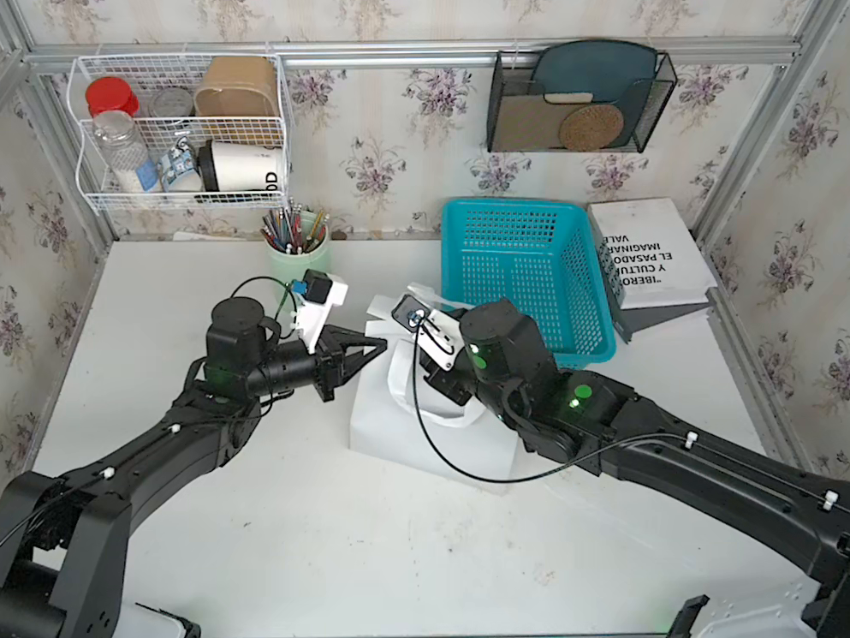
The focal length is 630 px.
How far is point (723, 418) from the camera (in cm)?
98.0
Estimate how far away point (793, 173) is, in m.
1.02
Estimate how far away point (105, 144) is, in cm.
86.7
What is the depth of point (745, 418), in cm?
97.9
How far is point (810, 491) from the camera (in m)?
0.45
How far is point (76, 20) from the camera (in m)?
0.94
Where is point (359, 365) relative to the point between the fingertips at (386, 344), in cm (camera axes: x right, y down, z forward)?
-3.4, 2.4, -1.7
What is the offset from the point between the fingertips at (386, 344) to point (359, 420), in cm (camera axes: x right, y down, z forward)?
-3.8, 11.0, 6.4
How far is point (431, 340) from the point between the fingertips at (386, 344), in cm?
17.3
